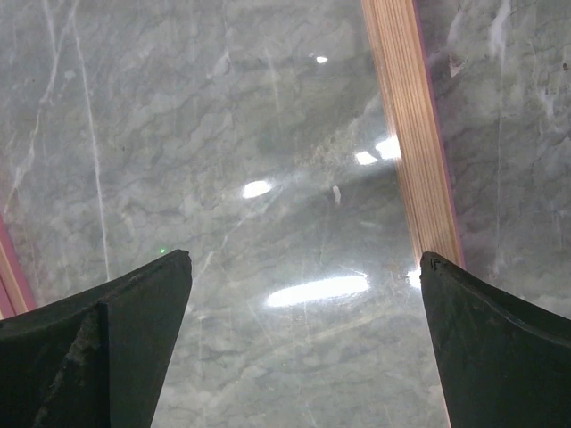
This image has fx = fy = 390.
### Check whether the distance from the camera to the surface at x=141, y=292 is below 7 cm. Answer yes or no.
No

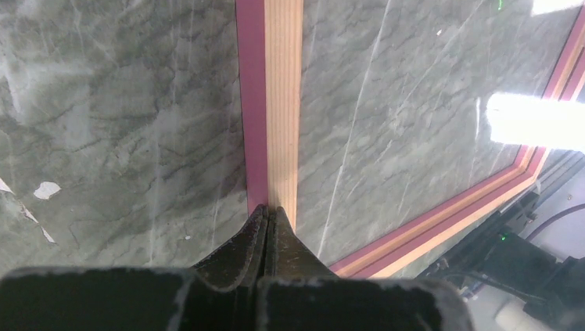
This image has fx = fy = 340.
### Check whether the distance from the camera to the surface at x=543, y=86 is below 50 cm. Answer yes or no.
Yes

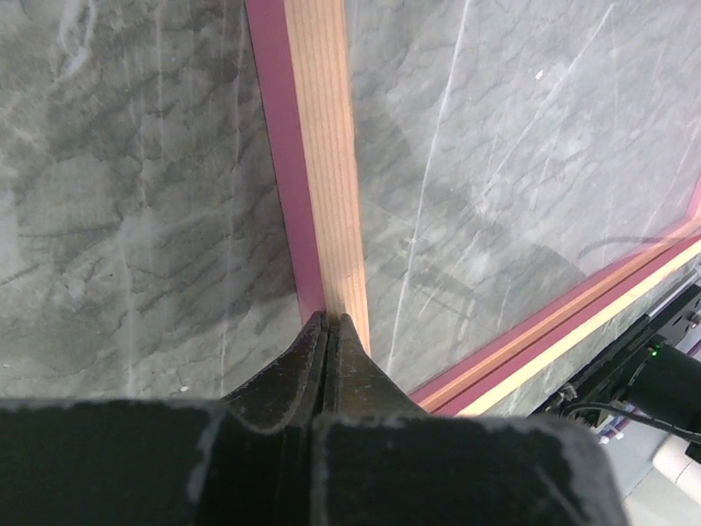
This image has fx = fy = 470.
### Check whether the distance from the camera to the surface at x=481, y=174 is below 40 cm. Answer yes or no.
Yes

